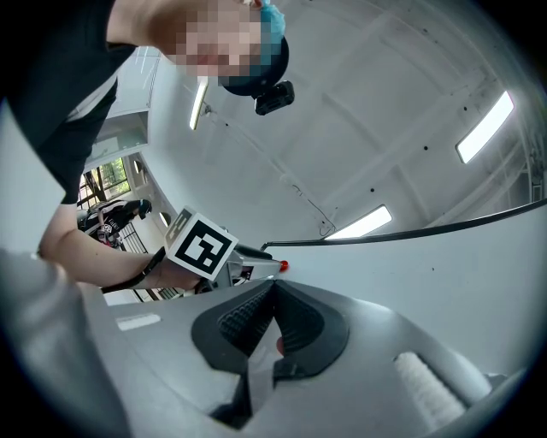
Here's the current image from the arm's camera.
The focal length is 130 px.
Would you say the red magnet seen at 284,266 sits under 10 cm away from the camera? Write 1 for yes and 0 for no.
0
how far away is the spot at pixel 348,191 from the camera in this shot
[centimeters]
201 cm.
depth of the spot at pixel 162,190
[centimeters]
227 cm.
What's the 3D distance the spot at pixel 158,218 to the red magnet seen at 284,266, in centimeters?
576 cm.
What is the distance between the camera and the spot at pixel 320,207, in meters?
2.41 m.
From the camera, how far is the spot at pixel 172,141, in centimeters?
271 cm.
